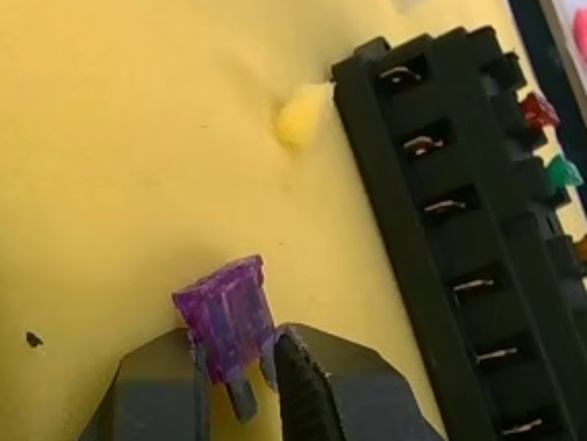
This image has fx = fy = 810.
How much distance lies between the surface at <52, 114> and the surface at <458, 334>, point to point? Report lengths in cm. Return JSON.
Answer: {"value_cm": 11.2}
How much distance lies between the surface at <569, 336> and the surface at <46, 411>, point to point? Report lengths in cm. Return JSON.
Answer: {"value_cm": 12.8}
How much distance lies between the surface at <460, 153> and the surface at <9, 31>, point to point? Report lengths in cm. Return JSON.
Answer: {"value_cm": 11.4}
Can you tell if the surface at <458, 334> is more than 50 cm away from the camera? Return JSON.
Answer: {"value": false}
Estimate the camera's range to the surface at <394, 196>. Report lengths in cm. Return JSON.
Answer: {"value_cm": 18.9}
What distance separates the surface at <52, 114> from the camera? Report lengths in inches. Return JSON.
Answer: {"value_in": 3.9}
